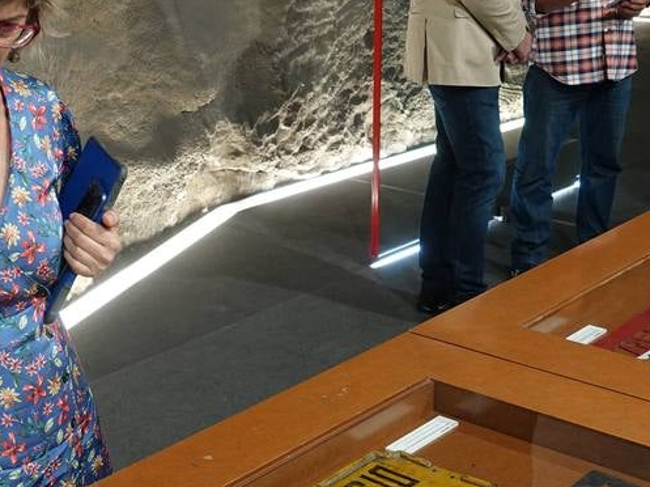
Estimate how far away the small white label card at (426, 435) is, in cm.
180.7
